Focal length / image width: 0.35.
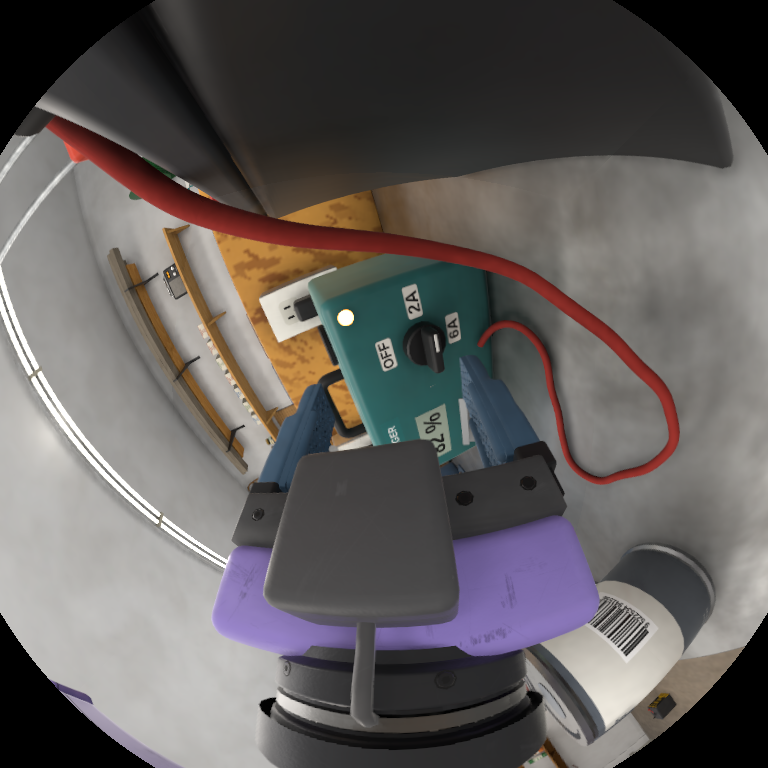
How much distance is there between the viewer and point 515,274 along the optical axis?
3.14 inches

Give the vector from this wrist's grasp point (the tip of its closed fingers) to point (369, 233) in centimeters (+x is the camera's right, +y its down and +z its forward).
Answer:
(-0.9, -4.3, -9.5)

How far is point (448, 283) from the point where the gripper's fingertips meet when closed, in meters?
0.10

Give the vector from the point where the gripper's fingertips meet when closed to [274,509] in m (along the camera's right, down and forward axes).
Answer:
(-0.039, 0.035, -0.087)

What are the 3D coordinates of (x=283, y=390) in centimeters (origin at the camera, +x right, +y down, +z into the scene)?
(-91.2, 5.9, 233.0)

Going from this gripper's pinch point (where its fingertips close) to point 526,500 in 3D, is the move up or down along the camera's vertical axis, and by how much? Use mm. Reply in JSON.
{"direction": "down", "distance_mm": 26}

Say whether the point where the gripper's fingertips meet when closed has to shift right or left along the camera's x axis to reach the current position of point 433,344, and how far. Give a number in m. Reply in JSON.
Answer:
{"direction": "right", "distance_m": 0.028}

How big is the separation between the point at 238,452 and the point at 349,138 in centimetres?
274.0

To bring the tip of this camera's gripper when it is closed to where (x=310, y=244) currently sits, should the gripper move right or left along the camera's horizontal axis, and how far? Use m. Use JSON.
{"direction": "left", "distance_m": 0.023}

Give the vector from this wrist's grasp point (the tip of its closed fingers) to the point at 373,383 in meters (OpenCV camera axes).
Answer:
(-0.014, -0.004, 0.055)

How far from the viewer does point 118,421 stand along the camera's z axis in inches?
47.15

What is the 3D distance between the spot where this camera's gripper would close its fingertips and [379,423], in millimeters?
84

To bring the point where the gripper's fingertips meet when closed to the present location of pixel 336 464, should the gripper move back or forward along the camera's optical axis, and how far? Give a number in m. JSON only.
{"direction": "back", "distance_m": 0.104}

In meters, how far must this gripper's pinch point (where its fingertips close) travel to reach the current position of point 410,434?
0.11

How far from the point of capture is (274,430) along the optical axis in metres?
2.36

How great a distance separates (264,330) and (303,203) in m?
0.30

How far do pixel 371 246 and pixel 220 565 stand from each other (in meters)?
2.43

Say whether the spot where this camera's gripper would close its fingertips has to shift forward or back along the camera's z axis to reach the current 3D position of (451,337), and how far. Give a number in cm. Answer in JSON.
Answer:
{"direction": "forward", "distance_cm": 5.8}

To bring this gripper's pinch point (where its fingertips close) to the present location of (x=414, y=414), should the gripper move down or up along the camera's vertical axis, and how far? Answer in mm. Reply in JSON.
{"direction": "down", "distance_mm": 24}

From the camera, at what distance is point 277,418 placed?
2417 mm
